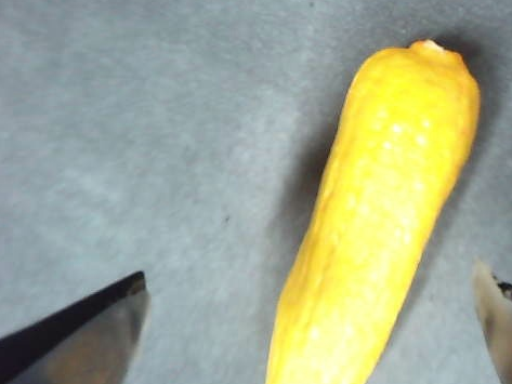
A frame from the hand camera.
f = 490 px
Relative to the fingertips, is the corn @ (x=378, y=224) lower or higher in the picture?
higher
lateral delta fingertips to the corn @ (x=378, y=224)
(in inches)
0.7 inches right
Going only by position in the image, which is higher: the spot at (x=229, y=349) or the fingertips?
the fingertips
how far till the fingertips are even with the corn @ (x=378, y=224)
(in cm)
0.7 centimetres
